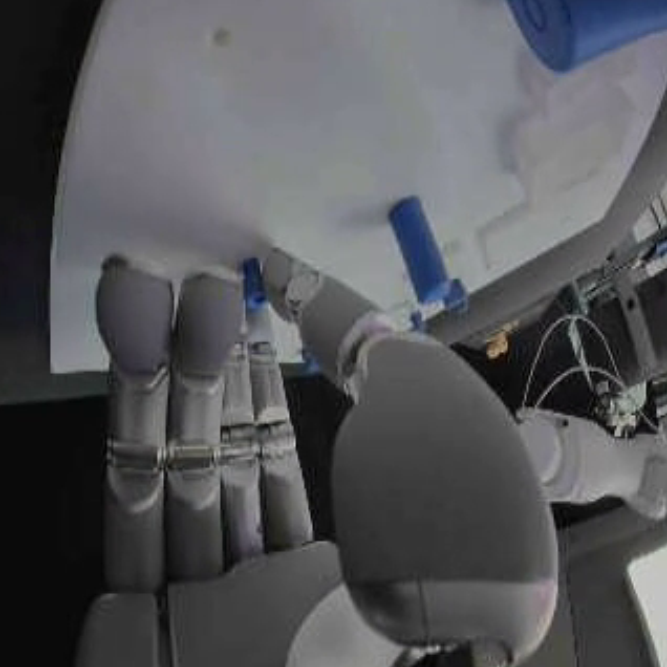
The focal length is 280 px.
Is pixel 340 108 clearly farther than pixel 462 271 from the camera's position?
No

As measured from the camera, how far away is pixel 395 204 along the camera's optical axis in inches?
5.53

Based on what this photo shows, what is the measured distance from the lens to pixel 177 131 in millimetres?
66

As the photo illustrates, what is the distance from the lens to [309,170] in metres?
0.102

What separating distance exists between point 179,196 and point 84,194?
0.031 metres

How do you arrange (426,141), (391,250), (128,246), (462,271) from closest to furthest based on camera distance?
(128,246), (426,141), (391,250), (462,271)

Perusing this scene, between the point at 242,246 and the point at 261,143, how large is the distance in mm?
46

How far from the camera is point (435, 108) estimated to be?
0.095 meters

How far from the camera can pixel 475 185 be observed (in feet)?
0.477

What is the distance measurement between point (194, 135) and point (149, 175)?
17 mm

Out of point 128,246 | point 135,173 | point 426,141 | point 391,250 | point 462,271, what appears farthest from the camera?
point 462,271

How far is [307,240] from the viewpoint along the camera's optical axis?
14.0 centimetres

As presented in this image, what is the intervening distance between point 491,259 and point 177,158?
26.8 cm

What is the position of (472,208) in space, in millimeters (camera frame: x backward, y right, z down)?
(-166, 89, -66)

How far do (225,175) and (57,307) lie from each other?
90 millimetres

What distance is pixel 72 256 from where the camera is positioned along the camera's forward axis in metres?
0.075

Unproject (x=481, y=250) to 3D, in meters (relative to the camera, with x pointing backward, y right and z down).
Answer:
(-0.228, 0.128, -0.060)

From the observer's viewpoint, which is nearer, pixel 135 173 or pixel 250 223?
pixel 135 173

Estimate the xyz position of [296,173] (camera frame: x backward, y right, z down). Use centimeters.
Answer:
(-10.0, -1.3, -4.8)

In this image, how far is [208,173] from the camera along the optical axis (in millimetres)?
82

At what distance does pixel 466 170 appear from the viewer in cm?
13.3

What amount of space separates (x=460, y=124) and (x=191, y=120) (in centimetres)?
10.3

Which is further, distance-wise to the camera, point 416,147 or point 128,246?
point 416,147
